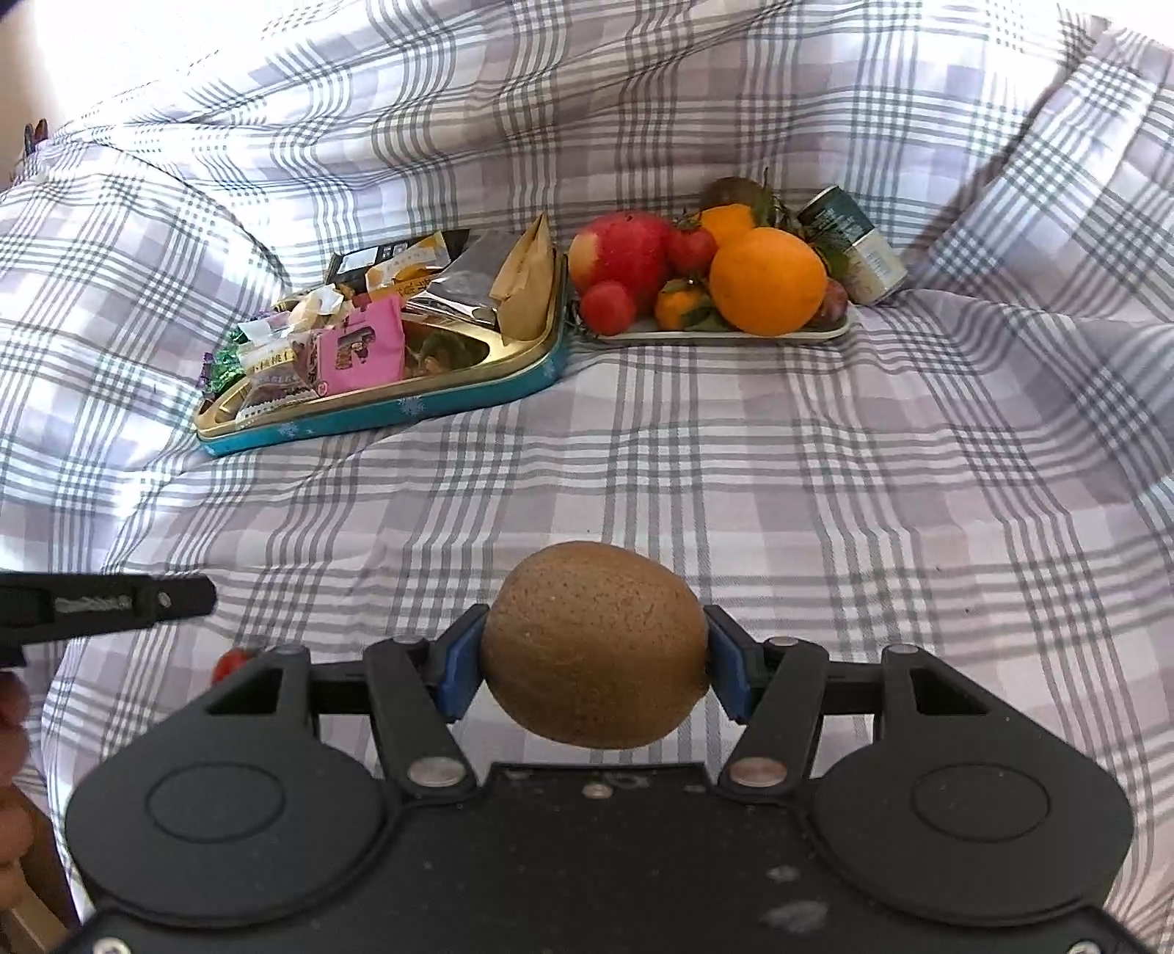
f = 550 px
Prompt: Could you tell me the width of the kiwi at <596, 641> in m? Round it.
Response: approximately 0.05m

